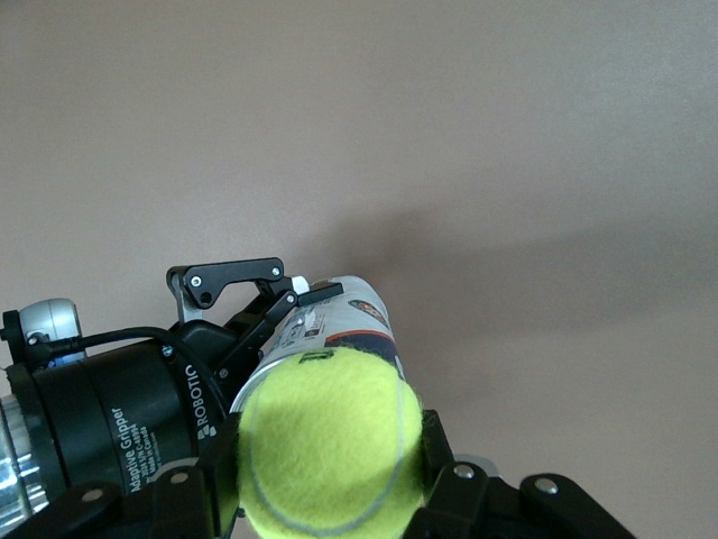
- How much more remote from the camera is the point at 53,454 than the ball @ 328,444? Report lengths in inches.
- approx. 1.3 inches
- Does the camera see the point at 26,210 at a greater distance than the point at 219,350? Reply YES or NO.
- YES
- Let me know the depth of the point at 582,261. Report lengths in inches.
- approx. 13.1 inches
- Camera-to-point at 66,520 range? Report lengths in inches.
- approx. 3.7 inches
